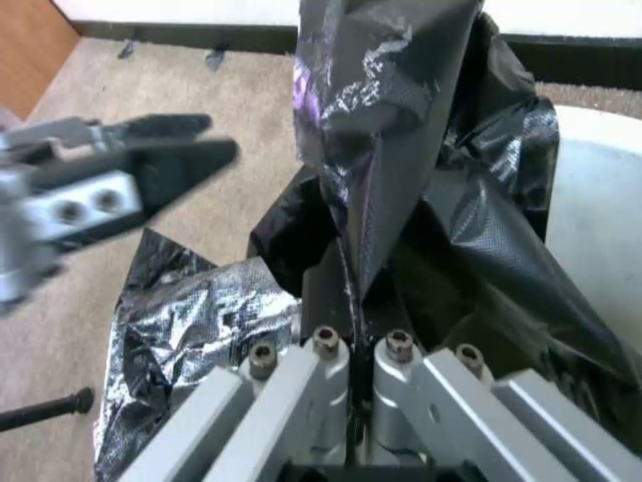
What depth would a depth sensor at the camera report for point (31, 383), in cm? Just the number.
65.3
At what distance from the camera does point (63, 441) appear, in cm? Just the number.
57.6
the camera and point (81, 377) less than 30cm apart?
Nope
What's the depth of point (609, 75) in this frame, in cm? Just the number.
40.5
